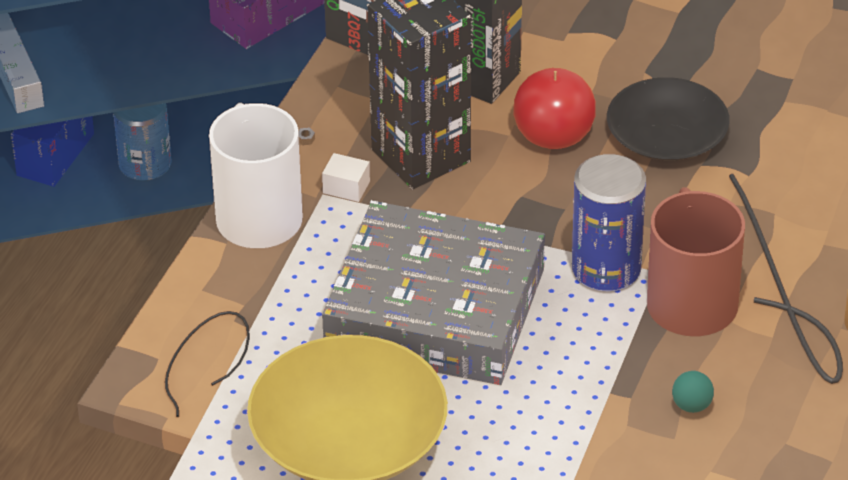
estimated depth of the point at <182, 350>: 2.9 m
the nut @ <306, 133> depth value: 3.1 m
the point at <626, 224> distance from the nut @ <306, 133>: 0.4 m
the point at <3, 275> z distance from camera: 4.3 m
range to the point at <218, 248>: 3.0 m
